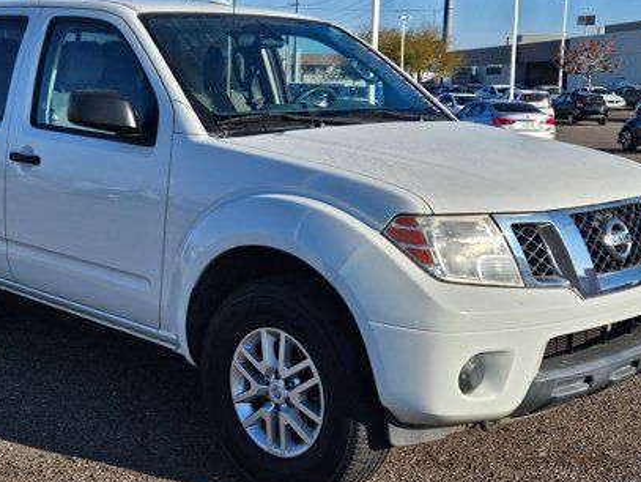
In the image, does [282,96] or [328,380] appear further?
[282,96]

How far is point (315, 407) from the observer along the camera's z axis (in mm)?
3520

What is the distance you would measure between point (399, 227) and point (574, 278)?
66 centimetres

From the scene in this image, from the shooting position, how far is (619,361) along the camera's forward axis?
352cm

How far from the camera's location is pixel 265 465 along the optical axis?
3649mm

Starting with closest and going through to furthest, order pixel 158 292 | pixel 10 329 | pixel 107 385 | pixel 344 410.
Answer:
pixel 344 410
pixel 158 292
pixel 107 385
pixel 10 329

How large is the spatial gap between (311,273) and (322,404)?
0.48m

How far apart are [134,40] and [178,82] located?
34 cm

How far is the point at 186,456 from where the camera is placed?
4045 millimetres

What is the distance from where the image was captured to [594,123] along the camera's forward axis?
46085 millimetres

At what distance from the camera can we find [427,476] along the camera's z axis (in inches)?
154

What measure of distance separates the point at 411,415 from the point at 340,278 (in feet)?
1.73

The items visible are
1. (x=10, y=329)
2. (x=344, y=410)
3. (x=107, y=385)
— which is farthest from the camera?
(x=10, y=329)

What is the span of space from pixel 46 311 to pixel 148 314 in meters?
2.48

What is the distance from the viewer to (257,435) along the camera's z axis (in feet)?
12.1

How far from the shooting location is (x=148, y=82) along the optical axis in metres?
4.12

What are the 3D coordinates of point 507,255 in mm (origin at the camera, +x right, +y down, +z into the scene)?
(641, 51, 3274)

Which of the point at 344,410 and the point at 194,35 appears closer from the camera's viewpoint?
the point at 344,410

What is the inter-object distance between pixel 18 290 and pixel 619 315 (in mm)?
2994

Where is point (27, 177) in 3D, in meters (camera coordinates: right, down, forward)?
(-1.43, -0.31, 4.52)

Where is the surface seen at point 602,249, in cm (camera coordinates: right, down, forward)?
(104, 3, 354)

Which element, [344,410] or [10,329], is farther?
[10,329]

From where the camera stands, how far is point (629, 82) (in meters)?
81.1
